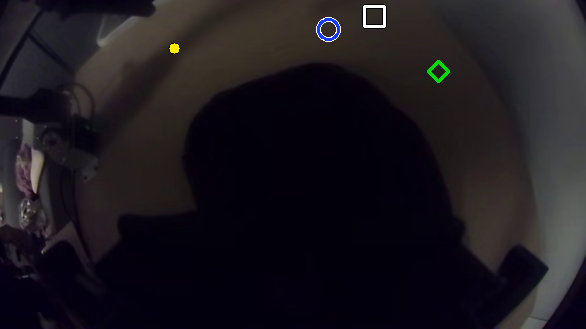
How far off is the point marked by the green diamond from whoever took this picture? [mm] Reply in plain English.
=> It's about 251 mm away.
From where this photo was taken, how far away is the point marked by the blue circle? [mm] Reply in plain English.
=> Somewhere near 271 mm.
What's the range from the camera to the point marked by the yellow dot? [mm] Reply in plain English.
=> Close to 271 mm.
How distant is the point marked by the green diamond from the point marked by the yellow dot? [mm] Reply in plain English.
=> roughly 411 mm
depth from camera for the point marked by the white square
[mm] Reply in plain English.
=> Its depth is about 281 mm.
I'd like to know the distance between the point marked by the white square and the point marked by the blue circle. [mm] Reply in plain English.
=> About 93 mm.
